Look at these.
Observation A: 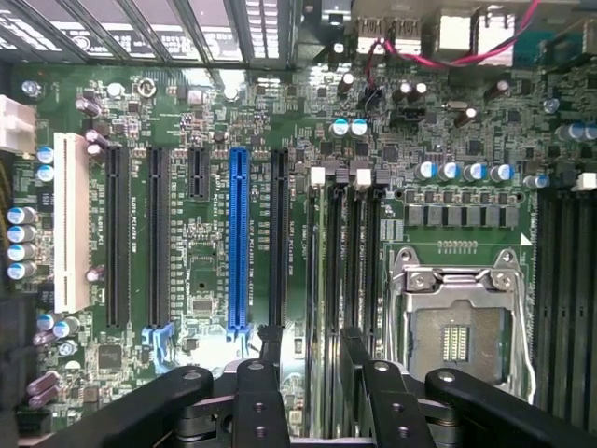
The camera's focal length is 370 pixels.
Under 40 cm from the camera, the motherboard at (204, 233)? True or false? True
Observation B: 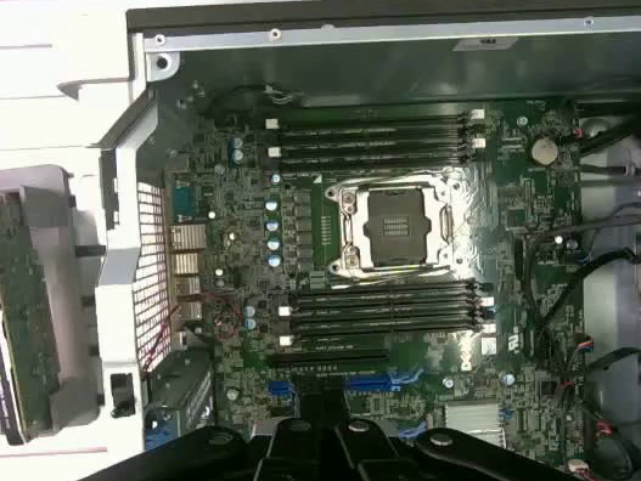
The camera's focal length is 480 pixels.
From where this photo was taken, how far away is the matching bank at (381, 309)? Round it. It's 36 cm away.
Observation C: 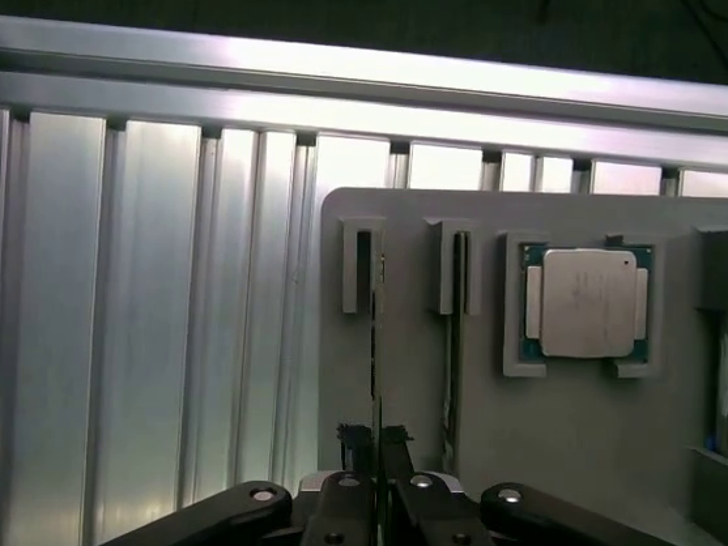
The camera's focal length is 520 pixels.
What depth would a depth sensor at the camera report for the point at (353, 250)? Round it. I'd estimate 19 cm.
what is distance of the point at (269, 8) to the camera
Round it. It's about 106 cm away.
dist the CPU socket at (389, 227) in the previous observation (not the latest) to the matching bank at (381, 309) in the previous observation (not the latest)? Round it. Roughly 6 cm.
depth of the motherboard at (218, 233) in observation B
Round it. 36 cm.
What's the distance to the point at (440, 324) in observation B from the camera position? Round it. Approximately 36 cm.
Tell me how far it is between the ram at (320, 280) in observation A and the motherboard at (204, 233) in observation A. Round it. Close to 6 cm.
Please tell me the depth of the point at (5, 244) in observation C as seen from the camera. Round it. 21 cm or so.
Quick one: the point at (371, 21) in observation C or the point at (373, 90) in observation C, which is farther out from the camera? It would be the point at (371, 21) in observation C.
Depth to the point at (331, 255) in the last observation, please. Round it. The depth is 21 cm.
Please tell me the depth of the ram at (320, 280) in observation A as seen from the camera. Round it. Approximately 19 cm.
